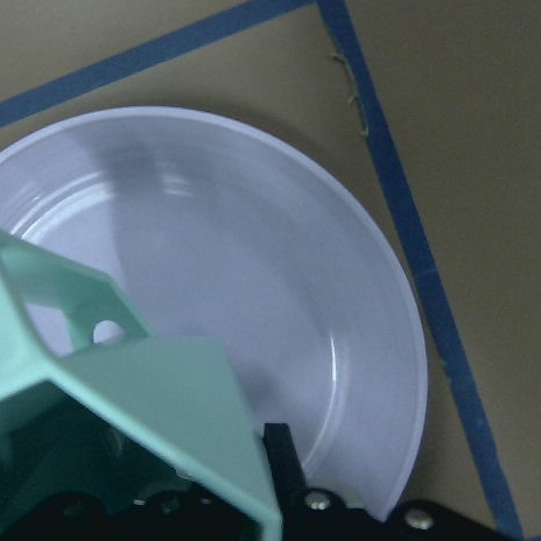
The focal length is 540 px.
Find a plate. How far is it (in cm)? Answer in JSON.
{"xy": [233, 243], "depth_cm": 21.5}
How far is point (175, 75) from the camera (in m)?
0.216
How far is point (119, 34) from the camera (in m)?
0.217
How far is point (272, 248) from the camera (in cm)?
21.2
